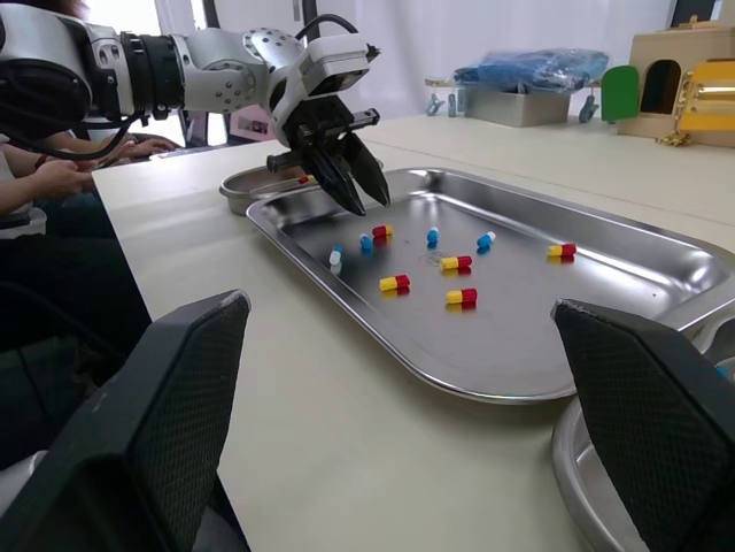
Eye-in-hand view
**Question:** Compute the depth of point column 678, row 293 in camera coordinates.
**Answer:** 26.3 centimeters.

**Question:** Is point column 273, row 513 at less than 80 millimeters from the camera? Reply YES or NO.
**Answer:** NO.

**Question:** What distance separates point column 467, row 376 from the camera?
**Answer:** 17.8 centimeters.

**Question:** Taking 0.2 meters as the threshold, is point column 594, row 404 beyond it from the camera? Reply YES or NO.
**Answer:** NO.

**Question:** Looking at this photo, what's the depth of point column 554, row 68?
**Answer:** 69.4 centimeters.

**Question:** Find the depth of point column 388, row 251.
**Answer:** 34.6 centimeters.

